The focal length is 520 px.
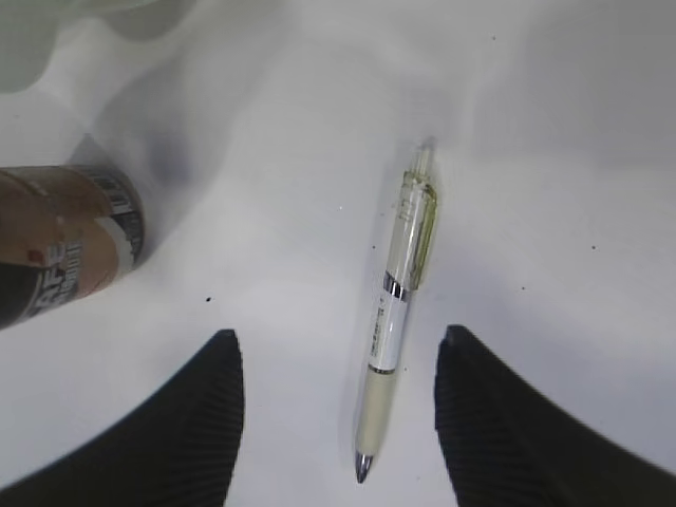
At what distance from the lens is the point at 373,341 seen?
0.730ft

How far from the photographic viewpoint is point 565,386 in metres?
0.217

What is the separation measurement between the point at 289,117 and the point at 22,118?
0.432 ft

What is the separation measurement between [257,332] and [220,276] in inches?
1.22

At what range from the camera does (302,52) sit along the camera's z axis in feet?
0.719

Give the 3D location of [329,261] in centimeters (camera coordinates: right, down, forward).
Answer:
(-0.5, 1.3, 22.9)

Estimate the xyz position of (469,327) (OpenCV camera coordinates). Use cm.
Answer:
(5.5, 4.0, 22.1)

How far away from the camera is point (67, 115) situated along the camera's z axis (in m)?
0.244

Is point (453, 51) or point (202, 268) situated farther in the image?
point (202, 268)

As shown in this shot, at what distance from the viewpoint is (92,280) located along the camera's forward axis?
207 mm

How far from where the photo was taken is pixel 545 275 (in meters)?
0.212

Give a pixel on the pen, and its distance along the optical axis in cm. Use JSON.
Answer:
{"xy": [400, 302], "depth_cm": 21.6}

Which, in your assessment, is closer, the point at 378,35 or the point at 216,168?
the point at 378,35

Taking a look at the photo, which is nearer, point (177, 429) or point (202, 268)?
point (177, 429)

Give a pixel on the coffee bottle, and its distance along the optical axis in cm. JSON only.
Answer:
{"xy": [63, 254], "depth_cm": 18.6}

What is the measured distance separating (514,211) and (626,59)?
6.9 centimetres

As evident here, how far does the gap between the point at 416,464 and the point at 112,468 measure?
0.631ft

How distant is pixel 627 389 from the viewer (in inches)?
8.36

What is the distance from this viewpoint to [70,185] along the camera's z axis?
202 mm
